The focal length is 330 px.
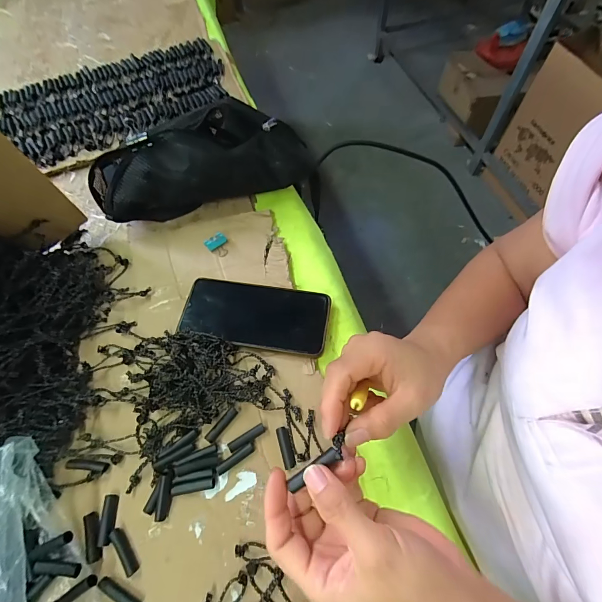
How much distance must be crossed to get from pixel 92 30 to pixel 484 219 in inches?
58.57

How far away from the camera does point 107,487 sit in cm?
30.0

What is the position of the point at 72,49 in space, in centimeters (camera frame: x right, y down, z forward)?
(-47.3, -52.2, 68.1)

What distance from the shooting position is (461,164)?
1.576 meters

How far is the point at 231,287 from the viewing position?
381 mm

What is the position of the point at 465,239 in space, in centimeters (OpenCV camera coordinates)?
(68.6, -25.6, 137.2)

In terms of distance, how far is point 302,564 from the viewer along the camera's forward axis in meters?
0.185

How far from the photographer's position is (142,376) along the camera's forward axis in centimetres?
32.7

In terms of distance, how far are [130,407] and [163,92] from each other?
0.534 meters

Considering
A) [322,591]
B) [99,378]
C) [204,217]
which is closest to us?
[322,591]

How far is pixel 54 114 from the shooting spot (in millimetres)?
559

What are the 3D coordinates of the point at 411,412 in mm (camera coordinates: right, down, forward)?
(72, 73, 213)

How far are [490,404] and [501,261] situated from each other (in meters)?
0.144

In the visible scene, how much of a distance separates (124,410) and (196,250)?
0.201 meters

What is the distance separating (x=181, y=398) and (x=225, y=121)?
0.322 metres

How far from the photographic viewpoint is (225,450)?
0.310 meters

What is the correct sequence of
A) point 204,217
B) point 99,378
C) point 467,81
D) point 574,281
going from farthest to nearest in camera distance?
point 467,81 → point 204,217 → point 99,378 → point 574,281

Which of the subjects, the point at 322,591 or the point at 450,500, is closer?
the point at 322,591

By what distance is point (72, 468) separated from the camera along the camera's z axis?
30.5 cm

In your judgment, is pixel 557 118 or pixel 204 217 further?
pixel 557 118

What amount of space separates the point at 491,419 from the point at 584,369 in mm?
109

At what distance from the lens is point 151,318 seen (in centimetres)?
37.8
